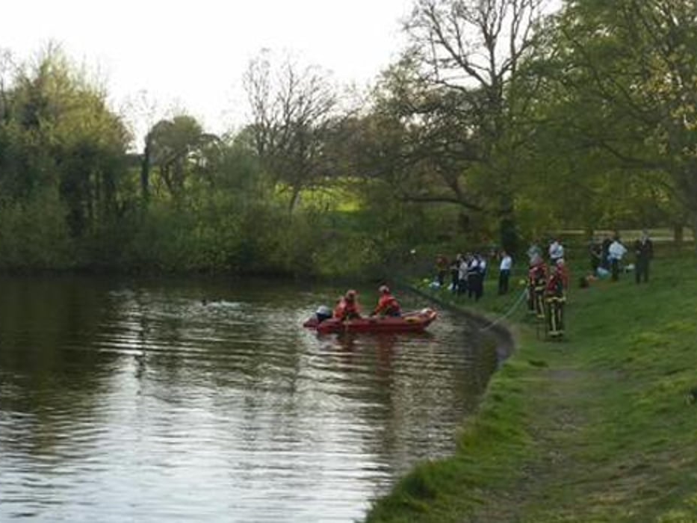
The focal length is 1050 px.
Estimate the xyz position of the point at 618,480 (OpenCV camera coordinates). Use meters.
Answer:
(2.70, 2.19, 10.48)

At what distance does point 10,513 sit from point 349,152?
1856 inches

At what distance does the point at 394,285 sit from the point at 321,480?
4327 cm

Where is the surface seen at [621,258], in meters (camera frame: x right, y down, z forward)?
(9.98, -0.12, 38.32)

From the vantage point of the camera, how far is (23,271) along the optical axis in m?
65.7

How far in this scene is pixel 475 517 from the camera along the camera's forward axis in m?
9.88

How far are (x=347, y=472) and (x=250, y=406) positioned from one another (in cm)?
586

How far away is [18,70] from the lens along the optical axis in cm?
6924

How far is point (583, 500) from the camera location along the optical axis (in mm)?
9785

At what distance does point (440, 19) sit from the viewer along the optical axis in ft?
179

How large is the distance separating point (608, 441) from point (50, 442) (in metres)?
8.21

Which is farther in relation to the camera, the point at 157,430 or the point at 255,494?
the point at 157,430

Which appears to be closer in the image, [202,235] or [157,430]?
[157,430]

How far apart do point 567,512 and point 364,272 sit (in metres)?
51.0

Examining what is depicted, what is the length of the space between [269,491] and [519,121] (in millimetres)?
31673

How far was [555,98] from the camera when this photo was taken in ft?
130

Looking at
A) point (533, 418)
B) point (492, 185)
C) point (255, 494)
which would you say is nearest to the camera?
point (255, 494)

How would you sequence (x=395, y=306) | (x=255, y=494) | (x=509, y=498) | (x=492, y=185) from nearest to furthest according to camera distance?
(x=509, y=498) < (x=255, y=494) < (x=395, y=306) < (x=492, y=185)

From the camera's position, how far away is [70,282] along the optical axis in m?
57.1

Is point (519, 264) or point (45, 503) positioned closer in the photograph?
point (45, 503)

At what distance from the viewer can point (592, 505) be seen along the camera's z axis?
9.50 metres

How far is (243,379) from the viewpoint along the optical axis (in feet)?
74.6

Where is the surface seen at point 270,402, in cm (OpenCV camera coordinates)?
(-146, 265, 1974)
